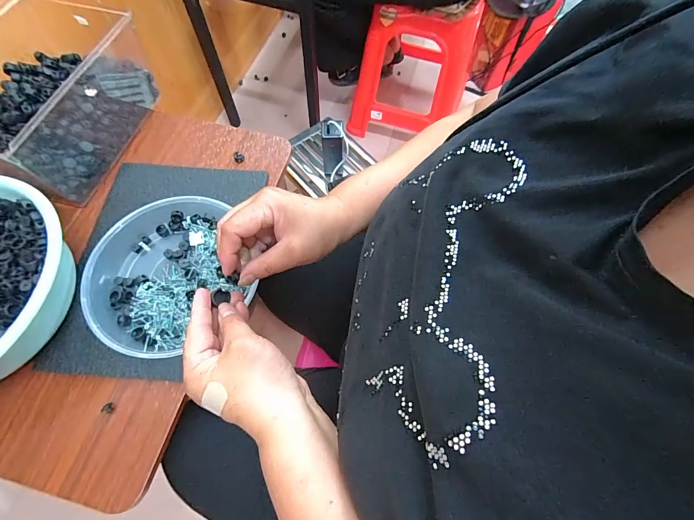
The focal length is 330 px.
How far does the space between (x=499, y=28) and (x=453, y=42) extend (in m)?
0.674

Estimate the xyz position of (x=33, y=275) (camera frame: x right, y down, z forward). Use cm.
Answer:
(-38.1, 1.9, 40.1)

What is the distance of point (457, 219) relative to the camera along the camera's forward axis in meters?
0.206

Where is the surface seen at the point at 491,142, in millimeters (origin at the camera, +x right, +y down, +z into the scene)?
(95, -77, 217)

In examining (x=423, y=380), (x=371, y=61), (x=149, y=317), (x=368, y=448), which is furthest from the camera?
(x=371, y=61)

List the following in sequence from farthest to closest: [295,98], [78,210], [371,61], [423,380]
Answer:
[295,98] → [371,61] → [78,210] → [423,380]

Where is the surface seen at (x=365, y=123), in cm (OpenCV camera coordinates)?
(7.2, -53.2, 128.0)

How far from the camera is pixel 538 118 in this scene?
8.10 inches

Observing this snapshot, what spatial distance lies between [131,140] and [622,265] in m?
0.726

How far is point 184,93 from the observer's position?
1277 mm

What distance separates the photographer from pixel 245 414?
22.9 cm

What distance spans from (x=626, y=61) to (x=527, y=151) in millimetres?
70

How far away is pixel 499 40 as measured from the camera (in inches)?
59.09

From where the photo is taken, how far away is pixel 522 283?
0.171 meters

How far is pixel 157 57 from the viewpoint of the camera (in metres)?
1.147

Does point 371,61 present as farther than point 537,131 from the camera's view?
Yes

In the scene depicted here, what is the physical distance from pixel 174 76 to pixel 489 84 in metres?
1.355

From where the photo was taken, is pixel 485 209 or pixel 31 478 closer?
pixel 485 209

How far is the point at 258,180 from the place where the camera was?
0.558 meters

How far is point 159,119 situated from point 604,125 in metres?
0.689

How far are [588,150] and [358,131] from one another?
1211mm

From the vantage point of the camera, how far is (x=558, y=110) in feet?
0.658

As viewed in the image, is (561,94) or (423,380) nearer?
(423,380)
